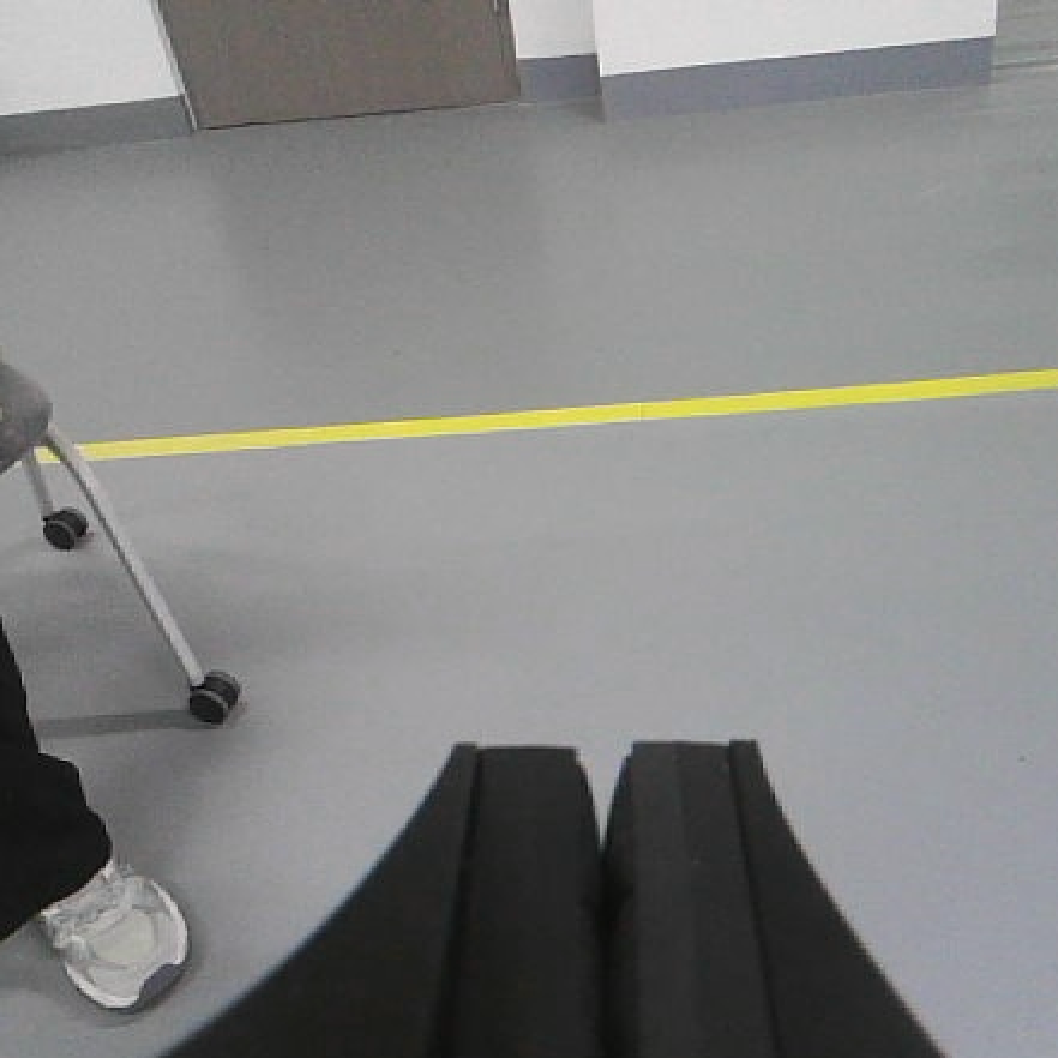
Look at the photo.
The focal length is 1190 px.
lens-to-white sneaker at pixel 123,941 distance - 112.0cm
